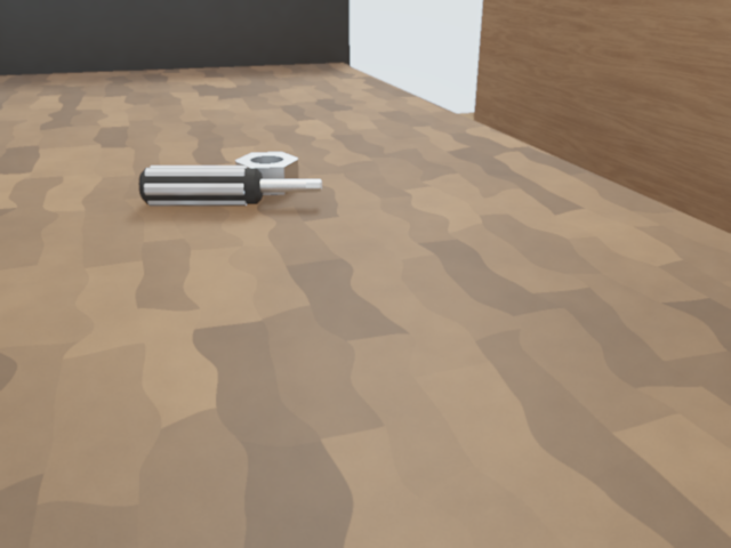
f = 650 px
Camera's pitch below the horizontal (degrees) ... 25
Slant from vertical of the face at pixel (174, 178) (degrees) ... 36
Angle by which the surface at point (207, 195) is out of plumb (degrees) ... 21
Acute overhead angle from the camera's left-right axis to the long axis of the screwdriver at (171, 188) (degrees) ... 1
